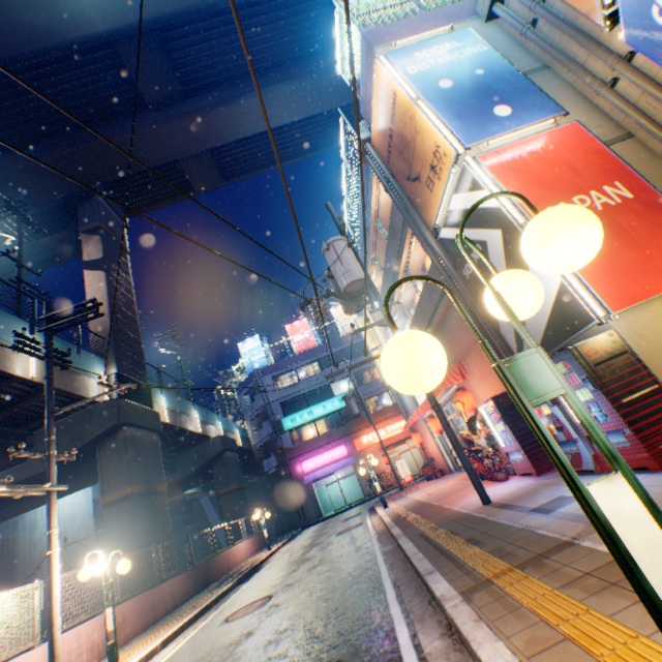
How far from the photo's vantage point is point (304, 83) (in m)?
21.4

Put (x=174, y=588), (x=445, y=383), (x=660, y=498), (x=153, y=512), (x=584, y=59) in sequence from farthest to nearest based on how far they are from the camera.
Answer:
(x=153, y=512), (x=174, y=588), (x=445, y=383), (x=584, y=59), (x=660, y=498)

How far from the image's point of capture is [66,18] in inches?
601

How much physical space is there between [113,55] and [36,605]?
80.0 feet

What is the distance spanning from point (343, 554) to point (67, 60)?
2669 cm

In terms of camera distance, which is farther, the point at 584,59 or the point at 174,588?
the point at 174,588

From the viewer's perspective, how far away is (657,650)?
1.94 meters

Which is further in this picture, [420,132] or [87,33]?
[87,33]

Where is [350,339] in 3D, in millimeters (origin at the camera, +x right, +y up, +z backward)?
(2130, -979, -36844)

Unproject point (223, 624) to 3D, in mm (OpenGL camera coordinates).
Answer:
(-2579, -7063, -7973)

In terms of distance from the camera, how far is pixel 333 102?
23172mm

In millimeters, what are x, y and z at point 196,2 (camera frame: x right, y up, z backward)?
(-6691, 16278, -16406)

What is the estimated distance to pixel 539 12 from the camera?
796 cm

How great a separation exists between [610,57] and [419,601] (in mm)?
10808

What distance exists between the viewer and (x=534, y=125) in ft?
25.4

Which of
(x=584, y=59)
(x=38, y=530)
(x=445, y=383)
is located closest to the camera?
(x=584, y=59)

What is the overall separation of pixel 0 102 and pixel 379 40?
21490 mm

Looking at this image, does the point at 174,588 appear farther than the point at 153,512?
No

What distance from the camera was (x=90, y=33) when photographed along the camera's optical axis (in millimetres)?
15969

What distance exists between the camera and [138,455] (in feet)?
52.6

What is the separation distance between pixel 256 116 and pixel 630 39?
23.1 m

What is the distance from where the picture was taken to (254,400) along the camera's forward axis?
116ft

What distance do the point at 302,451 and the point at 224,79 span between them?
99.0ft
